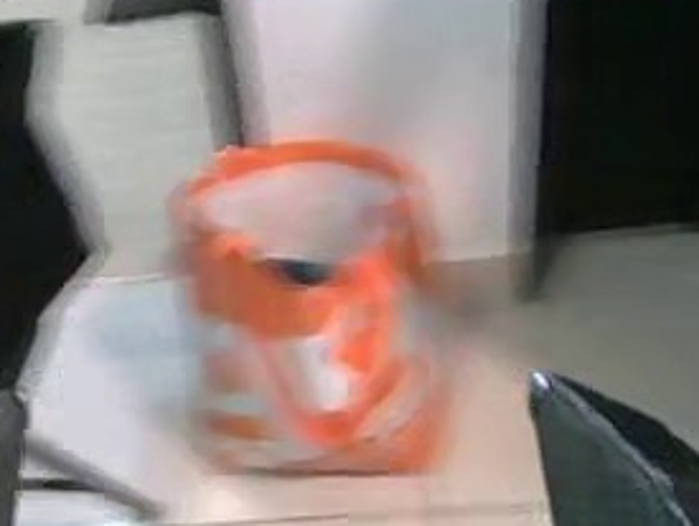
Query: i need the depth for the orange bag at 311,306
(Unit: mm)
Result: approx. 1060 millimeters
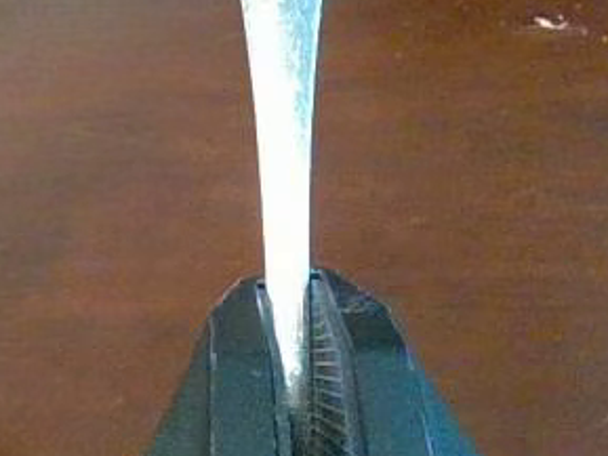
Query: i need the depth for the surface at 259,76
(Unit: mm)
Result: approx. 116 millimeters
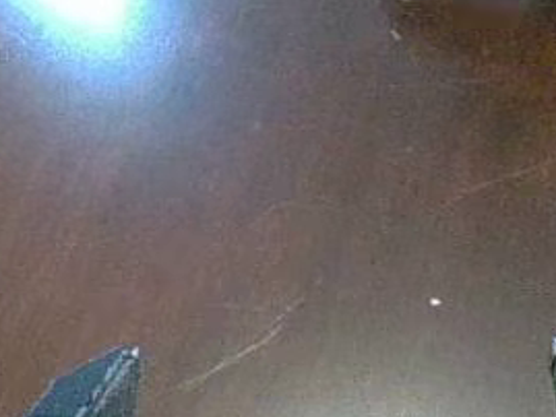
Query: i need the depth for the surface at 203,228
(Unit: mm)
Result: approx. 221 millimeters
